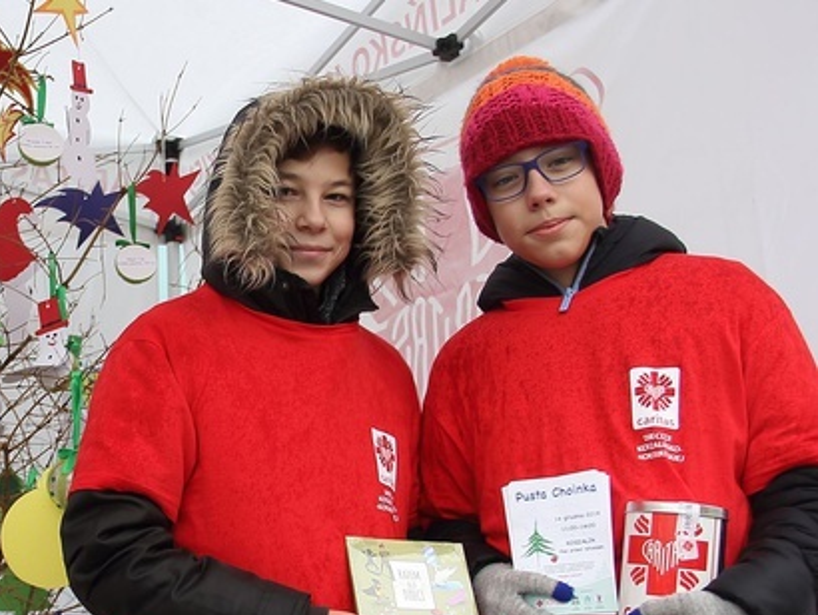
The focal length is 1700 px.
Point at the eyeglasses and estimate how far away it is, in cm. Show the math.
Position in the image: (543, 164)
Endpoints: (481, 190), (585, 152)
Span in the image = √((585 − 481)² + (190 − 152)²) = 111 px
Real span ≈ 14.2 cm
Depth = focal length × real span / span in the image = 1700 × 14.2 / 111 = 217.5 cm
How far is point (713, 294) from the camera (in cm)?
208.1
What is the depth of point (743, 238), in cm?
267.7
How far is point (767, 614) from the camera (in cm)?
188.3
